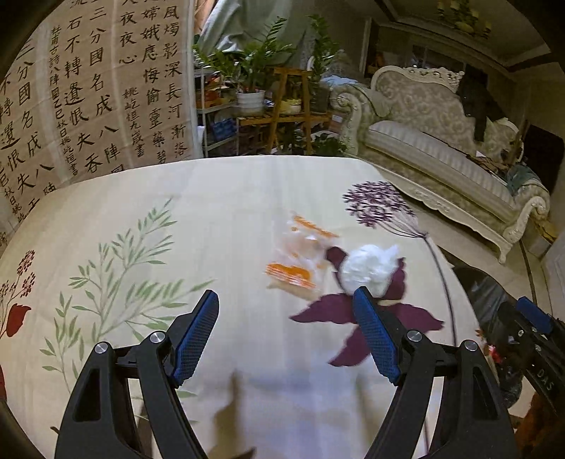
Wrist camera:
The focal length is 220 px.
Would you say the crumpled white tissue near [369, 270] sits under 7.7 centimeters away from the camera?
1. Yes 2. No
2.
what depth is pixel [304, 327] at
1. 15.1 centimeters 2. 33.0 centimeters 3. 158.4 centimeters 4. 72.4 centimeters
1.
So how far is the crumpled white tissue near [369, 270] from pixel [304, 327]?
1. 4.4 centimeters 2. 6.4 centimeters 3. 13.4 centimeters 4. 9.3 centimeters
2.
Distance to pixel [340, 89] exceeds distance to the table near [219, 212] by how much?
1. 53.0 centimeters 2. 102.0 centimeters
2.
